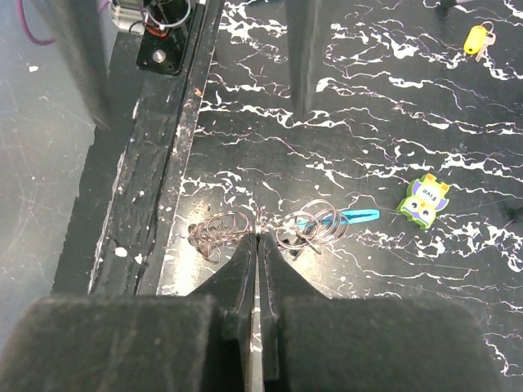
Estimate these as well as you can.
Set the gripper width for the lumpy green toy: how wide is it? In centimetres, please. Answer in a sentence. I'd say 5.3 centimetres.
